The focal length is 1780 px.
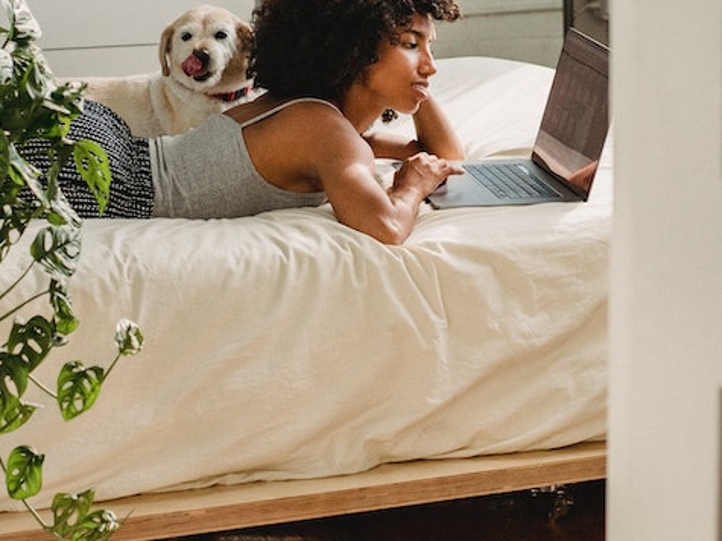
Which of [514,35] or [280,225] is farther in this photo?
[514,35]

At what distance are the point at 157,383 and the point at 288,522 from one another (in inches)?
18.9

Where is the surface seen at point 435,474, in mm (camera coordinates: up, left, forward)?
(-323, -118, 2840)

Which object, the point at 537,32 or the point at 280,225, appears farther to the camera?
the point at 537,32

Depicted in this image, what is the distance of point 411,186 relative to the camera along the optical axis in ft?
9.72

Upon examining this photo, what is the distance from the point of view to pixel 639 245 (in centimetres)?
168

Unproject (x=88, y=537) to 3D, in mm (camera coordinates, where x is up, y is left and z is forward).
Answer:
(-352, 359, 2389)

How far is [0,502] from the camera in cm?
268

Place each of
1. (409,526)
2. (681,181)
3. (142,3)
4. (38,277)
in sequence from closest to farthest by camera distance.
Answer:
(681,181)
(38,277)
(409,526)
(142,3)

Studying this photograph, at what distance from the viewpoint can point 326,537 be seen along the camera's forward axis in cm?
319

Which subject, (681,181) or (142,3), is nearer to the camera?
(681,181)

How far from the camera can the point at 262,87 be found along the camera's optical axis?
3226mm

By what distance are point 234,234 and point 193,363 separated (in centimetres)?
23

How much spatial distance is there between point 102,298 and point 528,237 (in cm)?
68

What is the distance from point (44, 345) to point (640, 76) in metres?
0.93

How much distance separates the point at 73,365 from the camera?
2.32 meters

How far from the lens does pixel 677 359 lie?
5.45 ft

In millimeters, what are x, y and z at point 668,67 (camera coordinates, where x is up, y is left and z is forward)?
(186, -282, 1622)

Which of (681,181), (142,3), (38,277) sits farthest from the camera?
(142,3)

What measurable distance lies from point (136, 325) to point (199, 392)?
226mm

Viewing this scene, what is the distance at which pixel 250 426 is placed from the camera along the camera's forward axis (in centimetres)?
272

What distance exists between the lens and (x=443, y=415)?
2824mm

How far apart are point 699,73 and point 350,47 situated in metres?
1.49
